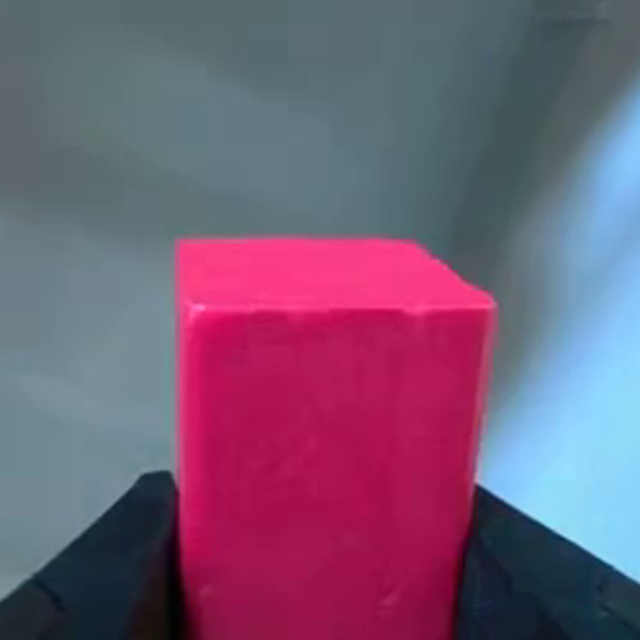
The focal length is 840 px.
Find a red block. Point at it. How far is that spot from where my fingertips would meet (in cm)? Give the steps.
Where the fingertips would meet: at (304, 506), depth ≈ 10.9 cm
Red block: at (335, 337), depth ≈ 7.8 cm
Forward = object depth - fingertip depth = 7.8 - 10.9 = -3.1 cm
Right of the fingertips ≈ 0.0 cm
Down from the fingertips ≈ -2.1 cm
Total distance = √(forward² + right² + down²) = √((-3.1)² + 0.0² + (-2.1)²) = 3.7 cm
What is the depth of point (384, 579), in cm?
8.6
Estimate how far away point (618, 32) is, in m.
0.187
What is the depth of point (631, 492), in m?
0.168
